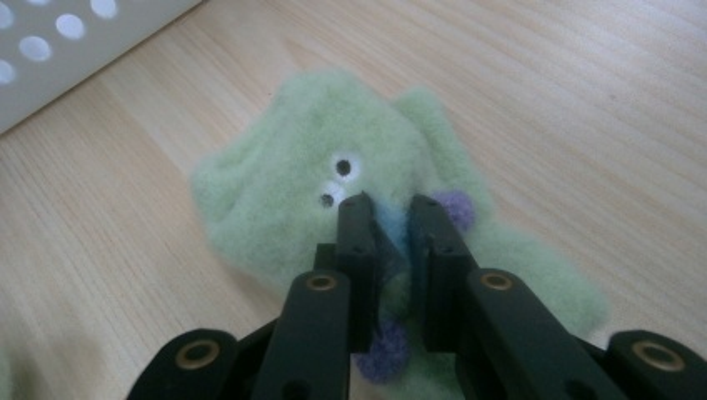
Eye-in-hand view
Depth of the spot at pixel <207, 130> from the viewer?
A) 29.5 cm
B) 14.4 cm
B
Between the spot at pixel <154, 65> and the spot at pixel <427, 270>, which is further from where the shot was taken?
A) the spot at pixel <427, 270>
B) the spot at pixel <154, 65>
B
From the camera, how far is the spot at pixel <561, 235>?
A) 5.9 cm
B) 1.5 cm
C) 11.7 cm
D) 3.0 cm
C
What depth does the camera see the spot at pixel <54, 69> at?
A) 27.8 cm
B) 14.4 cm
B
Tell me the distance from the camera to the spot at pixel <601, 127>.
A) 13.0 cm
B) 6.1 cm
A
